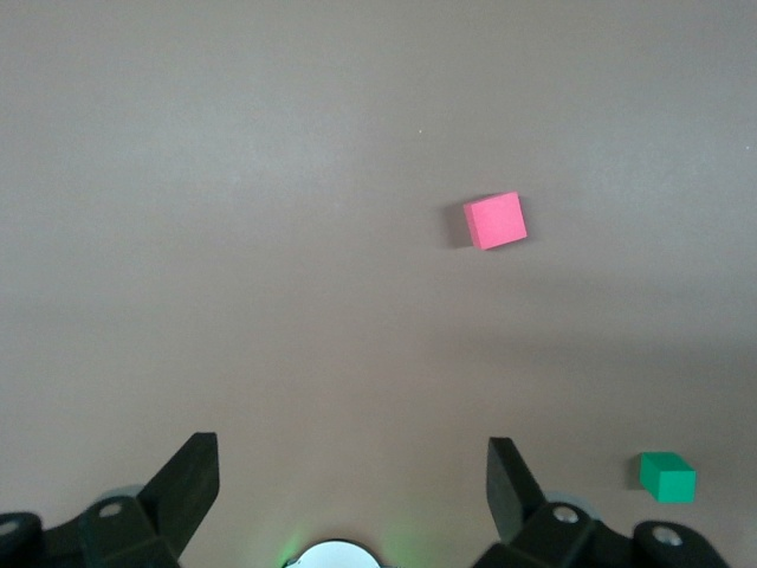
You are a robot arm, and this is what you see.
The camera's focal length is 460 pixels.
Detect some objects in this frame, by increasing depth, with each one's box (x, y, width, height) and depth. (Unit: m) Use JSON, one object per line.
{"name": "pink cube", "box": [464, 192, 62, 58], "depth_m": 0.577}
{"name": "green cube", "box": [640, 452, 57, 51], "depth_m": 0.638}

